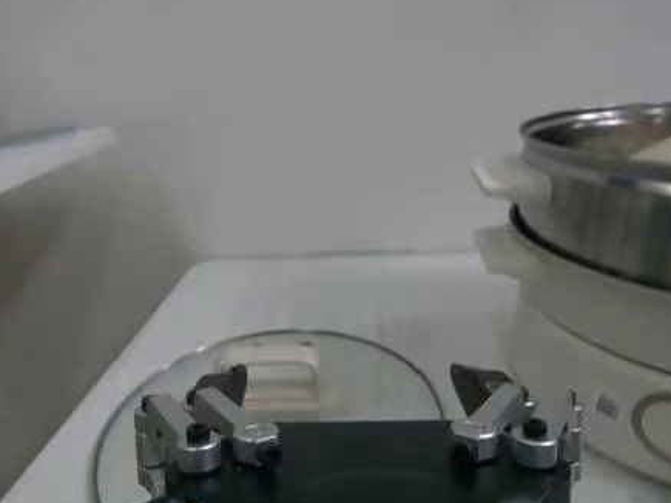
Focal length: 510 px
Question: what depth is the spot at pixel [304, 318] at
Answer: 0.589m.

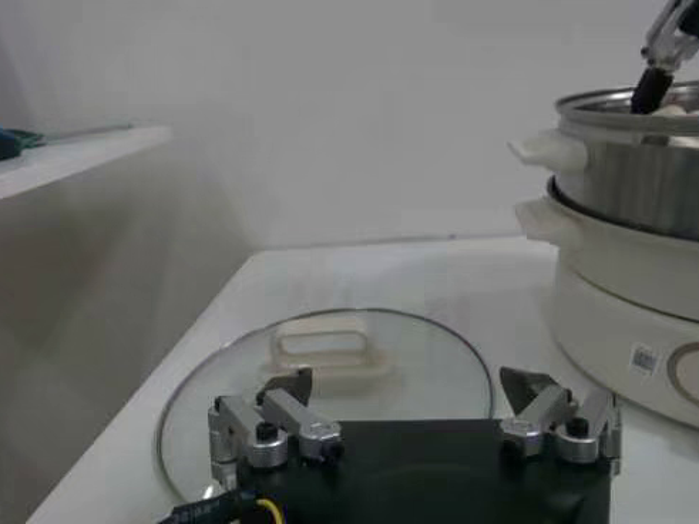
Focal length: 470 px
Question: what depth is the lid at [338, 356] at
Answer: 0.393m.

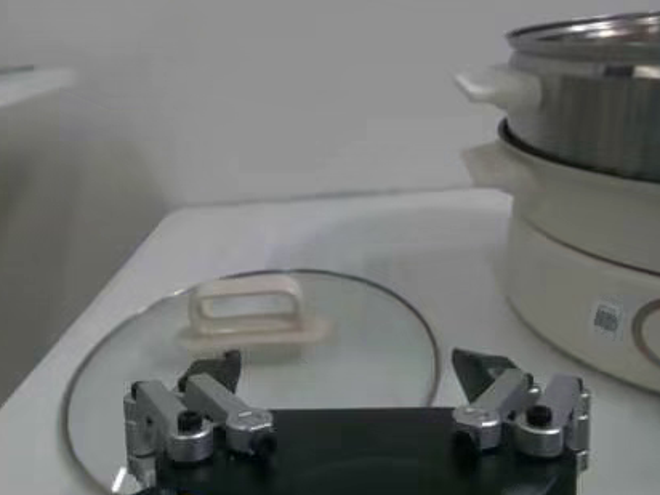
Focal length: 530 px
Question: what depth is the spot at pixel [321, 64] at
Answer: 0.676m.

